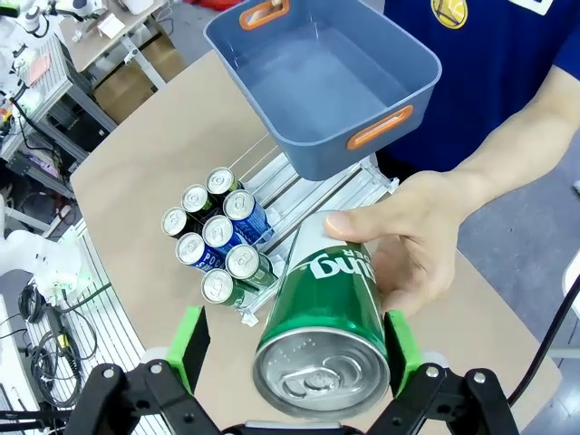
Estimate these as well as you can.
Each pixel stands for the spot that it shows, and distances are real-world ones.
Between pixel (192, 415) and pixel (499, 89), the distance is 51.0 centimetres.
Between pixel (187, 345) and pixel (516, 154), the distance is 33.0 centimetres.
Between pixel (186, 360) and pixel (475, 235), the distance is 159.4 centimetres.
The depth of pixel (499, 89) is 37.4 centimetres.
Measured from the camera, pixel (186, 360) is 10.5 centimetres away.
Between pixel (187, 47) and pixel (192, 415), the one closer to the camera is pixel (192, 415).
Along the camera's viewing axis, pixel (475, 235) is 139.7 centimetres out.
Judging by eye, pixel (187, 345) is 11.0 centimetres from the camera.
